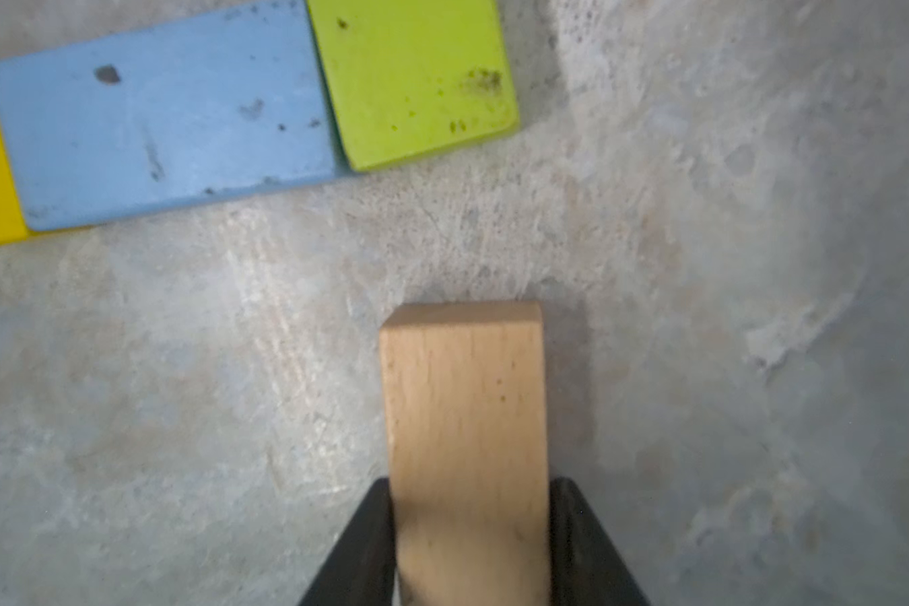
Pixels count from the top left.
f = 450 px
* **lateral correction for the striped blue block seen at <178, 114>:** 2.1 in left
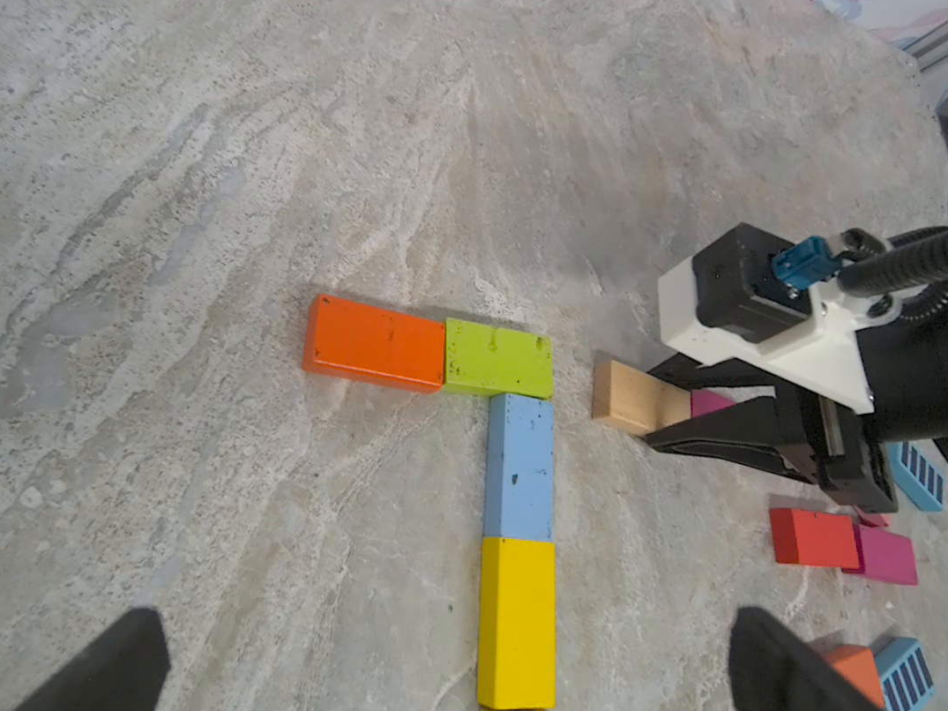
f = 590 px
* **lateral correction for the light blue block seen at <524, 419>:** 1.4 in right
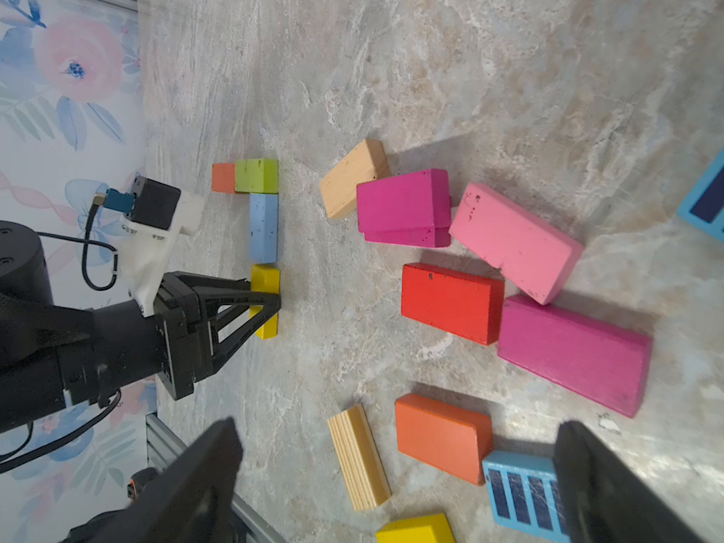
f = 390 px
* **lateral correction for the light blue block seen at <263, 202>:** 5.2 in left
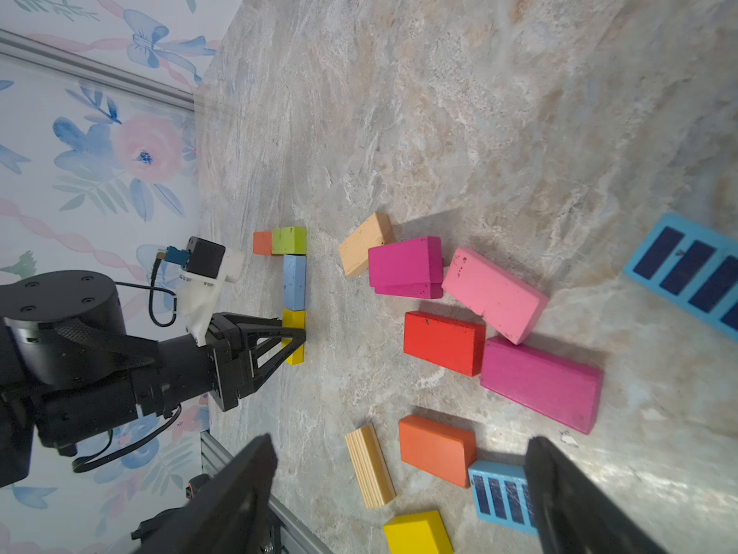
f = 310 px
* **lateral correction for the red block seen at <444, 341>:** 1.0 in right
